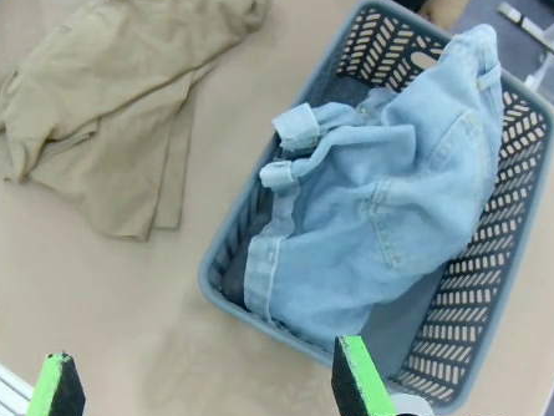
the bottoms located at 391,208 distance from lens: 0.327 metres
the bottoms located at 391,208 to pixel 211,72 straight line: 0.263 metres
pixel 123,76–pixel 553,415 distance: 1.714 metres
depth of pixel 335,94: 0.483 metres
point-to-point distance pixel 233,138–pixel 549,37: 1.793 metres
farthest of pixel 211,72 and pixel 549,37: pixel 549,37
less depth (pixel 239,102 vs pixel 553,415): pixel 239,102
